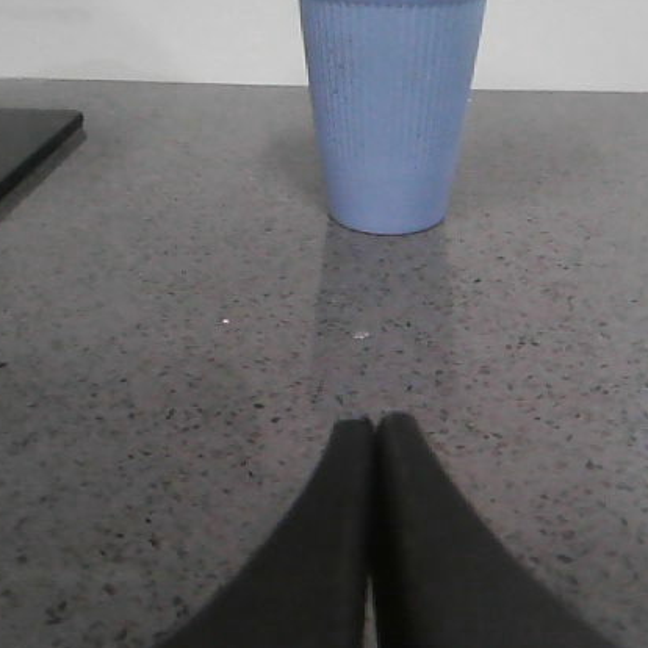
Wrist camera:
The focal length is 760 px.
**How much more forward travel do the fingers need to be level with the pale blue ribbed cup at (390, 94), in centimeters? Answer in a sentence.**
Only counting the approach direction, the pale blue ribbed cup at (390, 94) is forward of the fingertip plane by 20.4 cm.

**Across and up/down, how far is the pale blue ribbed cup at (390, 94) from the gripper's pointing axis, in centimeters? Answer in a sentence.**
To center the pale blue ribbed cup at (390, 94) on the tool axis, the gripper moves 0.5 cm to the right and 2.8 cm up.

